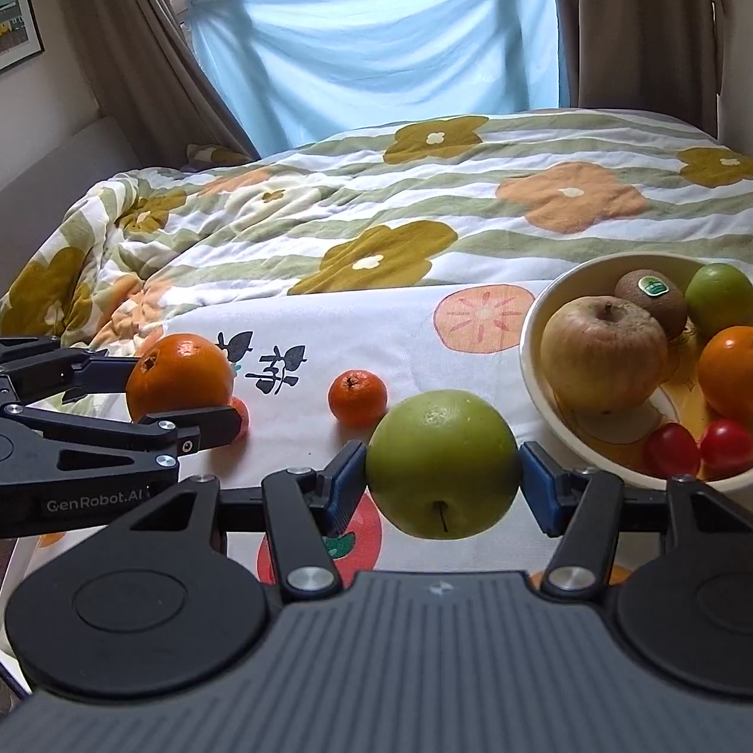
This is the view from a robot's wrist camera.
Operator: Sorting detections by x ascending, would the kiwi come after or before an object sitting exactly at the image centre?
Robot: after
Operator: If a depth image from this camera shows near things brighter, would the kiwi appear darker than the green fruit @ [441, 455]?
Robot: yes
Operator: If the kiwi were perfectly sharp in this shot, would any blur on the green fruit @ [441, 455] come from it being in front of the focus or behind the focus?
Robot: in front of the focus
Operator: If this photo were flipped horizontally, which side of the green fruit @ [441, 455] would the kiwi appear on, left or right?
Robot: left
